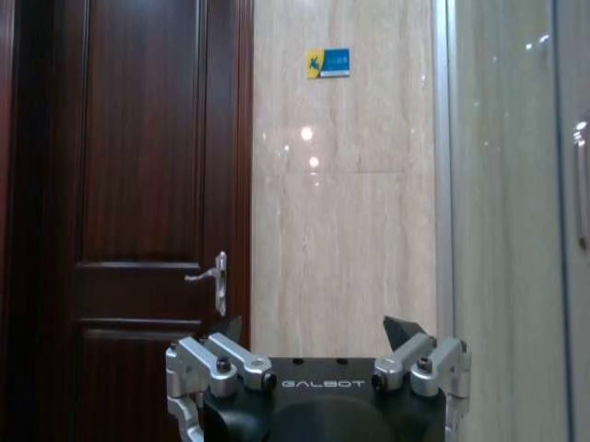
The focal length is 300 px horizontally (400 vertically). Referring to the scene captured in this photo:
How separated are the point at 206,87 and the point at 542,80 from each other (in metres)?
0.851

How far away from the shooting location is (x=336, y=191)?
2.635 ft

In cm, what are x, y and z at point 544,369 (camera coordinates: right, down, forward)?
(35.9, 15.8, 42.8)

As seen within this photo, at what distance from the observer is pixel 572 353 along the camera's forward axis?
0.382 m

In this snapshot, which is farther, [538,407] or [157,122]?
[157,122]

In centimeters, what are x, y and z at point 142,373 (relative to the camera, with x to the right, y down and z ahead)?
(-47.7, 34.2, 90.8)

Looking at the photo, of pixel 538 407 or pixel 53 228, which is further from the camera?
pixel 53 228

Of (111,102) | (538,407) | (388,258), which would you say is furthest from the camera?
(111,102)

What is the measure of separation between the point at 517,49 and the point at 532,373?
40.6 centimetres

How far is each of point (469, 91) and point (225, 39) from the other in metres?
0.722

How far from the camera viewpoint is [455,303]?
72.3 cm

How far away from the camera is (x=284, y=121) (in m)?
0.830

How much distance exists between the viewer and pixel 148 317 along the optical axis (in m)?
0.918

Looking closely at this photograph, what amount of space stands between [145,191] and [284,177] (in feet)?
1.543

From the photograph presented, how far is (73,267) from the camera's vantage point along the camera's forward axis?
95.0cm

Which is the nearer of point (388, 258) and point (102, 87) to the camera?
point (388, 258)

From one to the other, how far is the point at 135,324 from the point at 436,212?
917 millimetres

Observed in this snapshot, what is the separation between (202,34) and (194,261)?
550mm

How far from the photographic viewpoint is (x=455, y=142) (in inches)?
29.25

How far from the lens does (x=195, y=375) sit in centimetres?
14.4

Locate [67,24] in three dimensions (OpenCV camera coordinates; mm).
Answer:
(-780, -512, 1005)

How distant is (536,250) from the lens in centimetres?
45.0

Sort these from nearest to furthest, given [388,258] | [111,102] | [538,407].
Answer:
[538,407], [388,258], [111,102]
